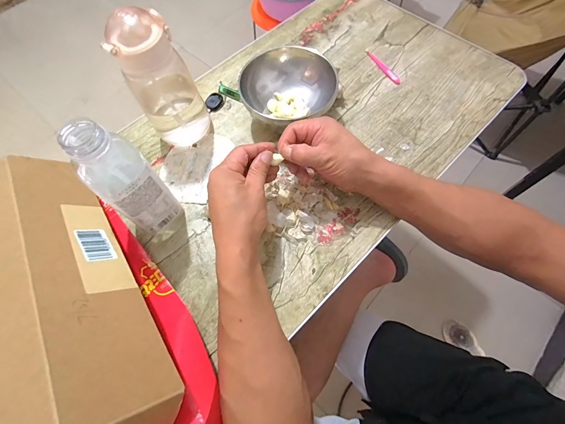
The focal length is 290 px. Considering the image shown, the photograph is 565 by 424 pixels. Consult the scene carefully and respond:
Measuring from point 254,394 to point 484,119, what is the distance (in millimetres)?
517

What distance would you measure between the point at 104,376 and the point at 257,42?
573 millimetres

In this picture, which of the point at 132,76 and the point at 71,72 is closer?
the point at 132,76

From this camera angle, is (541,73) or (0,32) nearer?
(541,73)

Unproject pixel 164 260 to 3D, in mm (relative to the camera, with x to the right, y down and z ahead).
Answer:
(-160, 66, 397)

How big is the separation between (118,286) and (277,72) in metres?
0.374

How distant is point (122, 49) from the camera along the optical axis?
1.085 ft

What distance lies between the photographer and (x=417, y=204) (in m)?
0.364

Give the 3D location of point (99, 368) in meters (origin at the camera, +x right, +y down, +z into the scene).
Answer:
(-0.138, 0.118, 0.222)

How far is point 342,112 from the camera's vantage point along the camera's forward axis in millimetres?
495

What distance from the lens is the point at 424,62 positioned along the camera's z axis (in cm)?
53.6

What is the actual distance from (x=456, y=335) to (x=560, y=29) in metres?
1.198

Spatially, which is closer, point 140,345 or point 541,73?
point 140,345

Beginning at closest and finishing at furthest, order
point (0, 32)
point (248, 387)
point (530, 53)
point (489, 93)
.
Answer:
1. point (248, 387)
2. point (489, 93)
3. point (530, 53)
4. point (0, 32)

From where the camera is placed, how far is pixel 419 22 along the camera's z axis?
1.882ft

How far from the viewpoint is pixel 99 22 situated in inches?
62.12

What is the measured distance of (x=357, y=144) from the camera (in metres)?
0.354

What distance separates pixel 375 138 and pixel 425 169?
0.089 metres

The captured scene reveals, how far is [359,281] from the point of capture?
1.847 feet

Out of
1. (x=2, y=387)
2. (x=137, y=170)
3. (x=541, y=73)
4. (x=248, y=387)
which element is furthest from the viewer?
(x=541, y=73)

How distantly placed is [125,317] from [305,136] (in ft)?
0.897

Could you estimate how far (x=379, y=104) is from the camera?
497mm

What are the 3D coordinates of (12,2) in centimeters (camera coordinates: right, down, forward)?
(-177.2, -137.5, 192.2)
